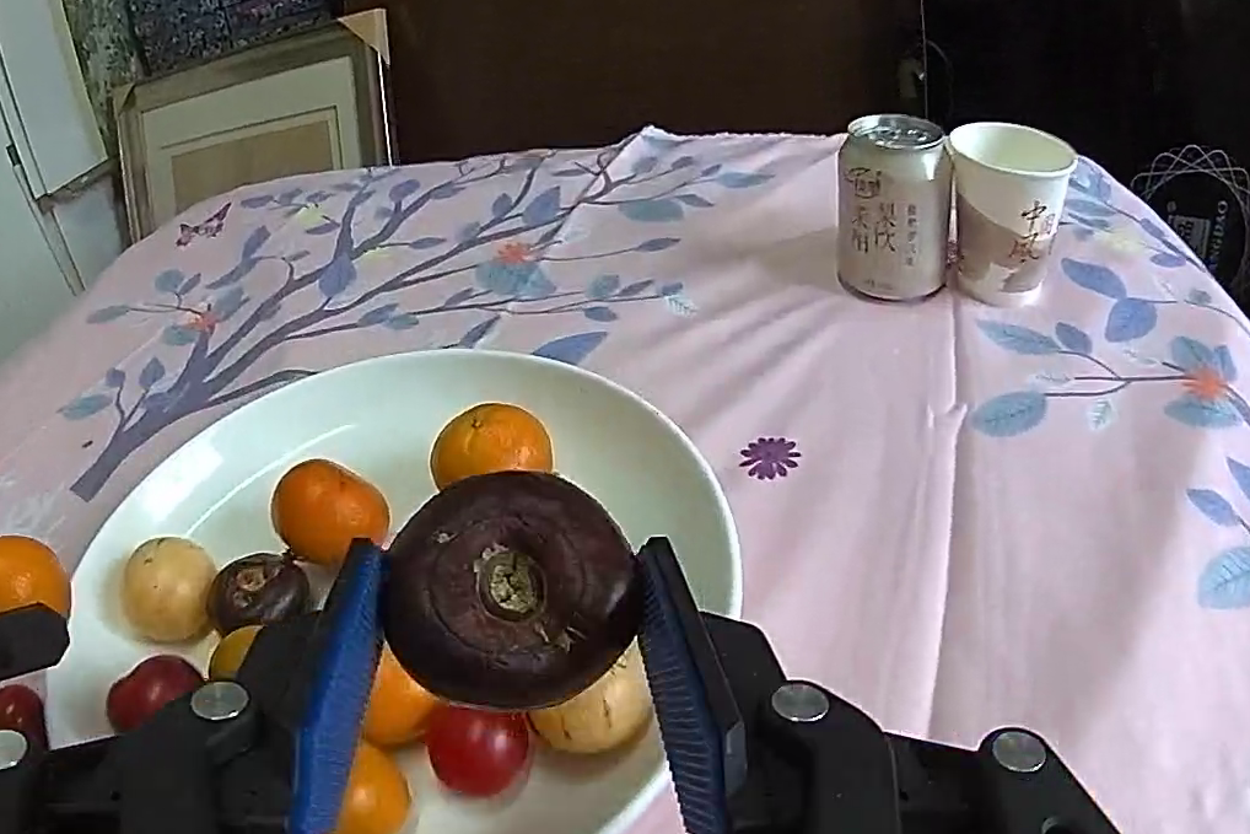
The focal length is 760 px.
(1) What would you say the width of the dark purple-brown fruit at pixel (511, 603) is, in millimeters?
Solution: 37 millimetres
